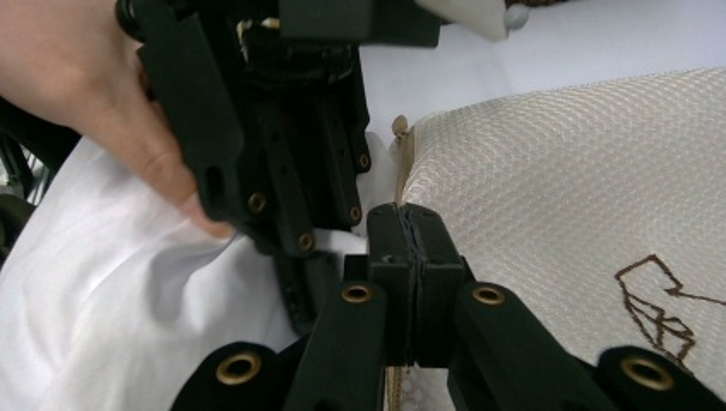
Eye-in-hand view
Prompt: By what amount is pixel (396, 113) deeper than pixel (536, 336) (centimetres)? A rough figure will do.
Response: 21 centimetres

Prompt: Let me know the depth of pixel (380, 279). (Unit: centimetres) A rough figure will do.
Response: 8 centimetres

Prompt: How far from the camera would you say pixel (401, 339) is (centimetres)? A rough figure will do.
Response: 8 centimetres

Prompt: Pixel (401, 339) from pixel (232, 113), distance (centimetres)? A rough figure will do.
Response: 8 centimetres

Prompt: Report the depth value at pixel (437, 76). (Unit: centimetres) A rough figure will do.
Response: 28 centimetres

Prompt: How far does the camera sit from pixel (232, 113) (centimetres)? A rough figure will do.
Response: 11 centimetres

